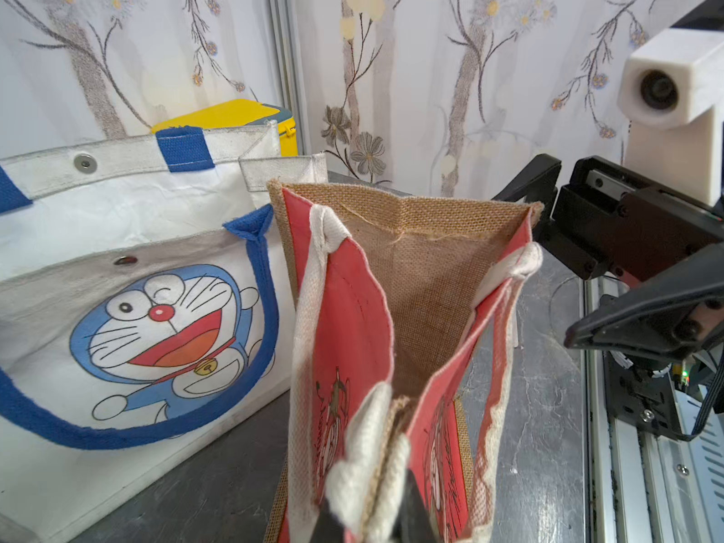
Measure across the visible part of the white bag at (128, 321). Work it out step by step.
Physical span ≈ 28.9 cm
Edge pixels: (128, 138), (128, 498)
Span in the image = 498 − 138 = 360 px
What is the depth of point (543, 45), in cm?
46.8
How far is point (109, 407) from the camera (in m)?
0.23
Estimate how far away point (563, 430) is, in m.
0.33
